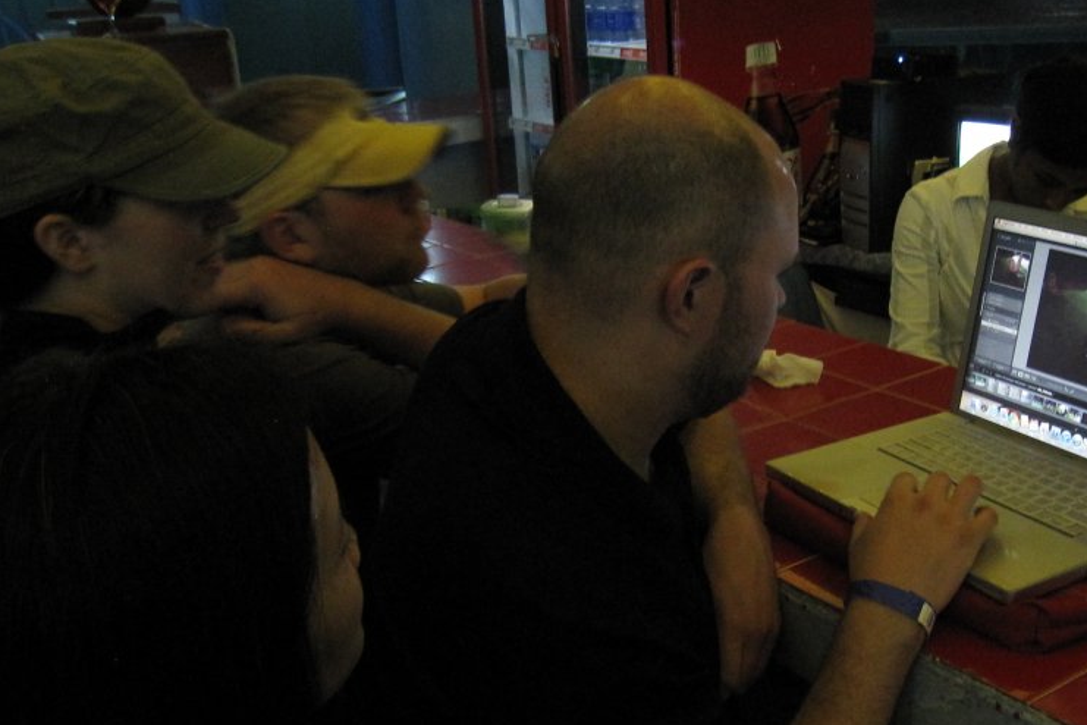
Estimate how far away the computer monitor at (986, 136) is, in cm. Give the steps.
Edges: (955, 145), (1010, 115)
Physical size ~ 18.2 cm
Size in pixels = sqrt((1010 - 955)**2 + (145 - 115)**2) = 63 px
Focal length ~ 1260 px
Depth = focal length * physical size / size in pixels = 1260 * 18.2 / 63 = 364.0 cm
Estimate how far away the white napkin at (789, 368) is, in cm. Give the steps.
Edges: (757, 366), (821, 377)
Physical size ~ 10.7 cm
Size in pixels = sqrt((821 - 757)**2 + (377 - 366)**2) = 65 px
Depth = focal length * physical size / size in pixels = 1260 * 10.7 / 65 = 207.4 cm
